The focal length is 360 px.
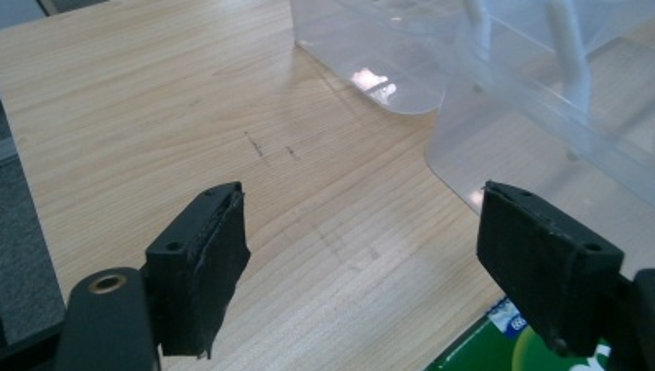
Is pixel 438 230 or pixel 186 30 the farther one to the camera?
pixel 186 30

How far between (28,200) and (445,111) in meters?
1.11

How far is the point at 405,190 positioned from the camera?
260 mm

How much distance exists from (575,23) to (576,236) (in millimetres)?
136

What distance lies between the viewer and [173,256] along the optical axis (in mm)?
66

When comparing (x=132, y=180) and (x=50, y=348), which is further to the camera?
(x=132, y=180)

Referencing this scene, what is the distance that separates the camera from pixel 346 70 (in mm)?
309

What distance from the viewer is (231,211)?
3.46 inches

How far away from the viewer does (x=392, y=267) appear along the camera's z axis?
225 mm

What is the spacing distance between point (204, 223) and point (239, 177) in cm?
19.0

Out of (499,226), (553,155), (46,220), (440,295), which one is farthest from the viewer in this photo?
(46,220)

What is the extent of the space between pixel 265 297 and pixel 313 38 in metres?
0.23

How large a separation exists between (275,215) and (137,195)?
3.96 inches

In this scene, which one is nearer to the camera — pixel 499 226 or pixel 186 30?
pixel 499 226

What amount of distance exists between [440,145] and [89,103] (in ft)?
0.96

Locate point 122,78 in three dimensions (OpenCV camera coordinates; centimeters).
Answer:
(-18.7, -9.8, 32.2)

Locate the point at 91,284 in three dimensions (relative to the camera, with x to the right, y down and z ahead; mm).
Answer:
(-43, 18, 64)

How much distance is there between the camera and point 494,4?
0.19 m

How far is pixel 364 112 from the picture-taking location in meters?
0.31

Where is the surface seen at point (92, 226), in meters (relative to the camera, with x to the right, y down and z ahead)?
(-0.157, 0.028, 0.237)

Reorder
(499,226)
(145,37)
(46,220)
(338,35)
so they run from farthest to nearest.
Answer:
1. (145,37)
2. (338,35)
3. (46,220)
4. (499,226)

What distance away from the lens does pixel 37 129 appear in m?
0.28

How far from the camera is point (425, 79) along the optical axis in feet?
0.86
